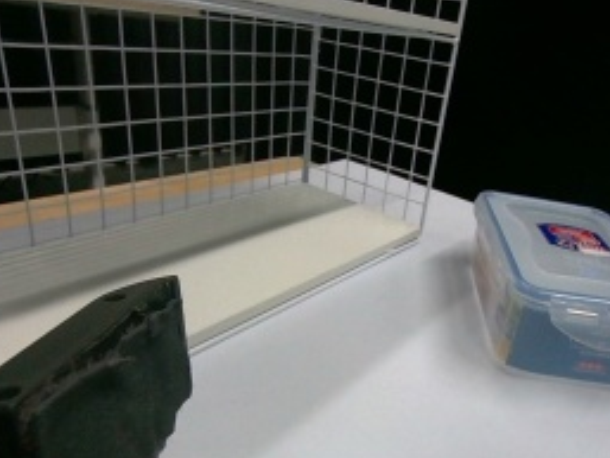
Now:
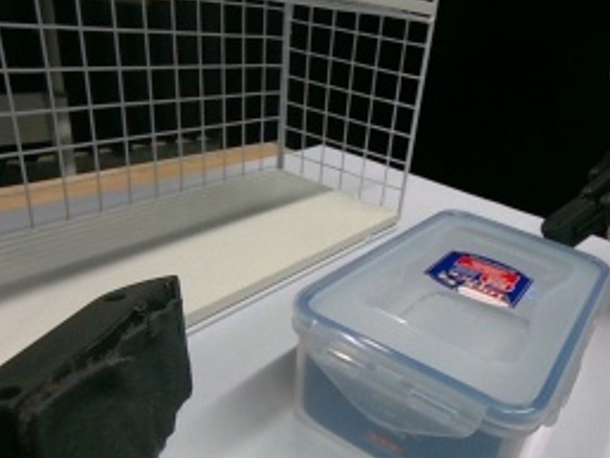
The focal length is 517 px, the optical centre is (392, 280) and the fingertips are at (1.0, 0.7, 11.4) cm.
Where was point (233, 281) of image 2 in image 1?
[253, 294]
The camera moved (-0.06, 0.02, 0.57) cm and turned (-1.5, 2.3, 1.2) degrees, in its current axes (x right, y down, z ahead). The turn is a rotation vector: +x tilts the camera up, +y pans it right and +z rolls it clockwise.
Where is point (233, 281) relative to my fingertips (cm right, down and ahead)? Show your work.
Same point in image 1: (253, 294)
Lens distortion: small
Corrected for the turn = (253, 294) rotated by (1.5, -2.3, -1.2) degrees = (231, 284)
Shift in y = 284 − 281 = 3 px, too small to triangulate
Estimated depth ≈ 35.2 cm
Right of the camera = (x − centre x) × depth / focal length = (233 − 392) × 35.2 / 517 = -10.8 cm
Down from the camera = (y − centre y) × depth / focal length = (281 − 280) × 35.2 / 517 = 0.1 cm
Offset = (right, down, depth) − fingertips = (-10.8, 0.1, 35.2) − (1.0, 0.7, 11.4) = (-11.8, -0.6, 23.8) cm
Between the fingers? no
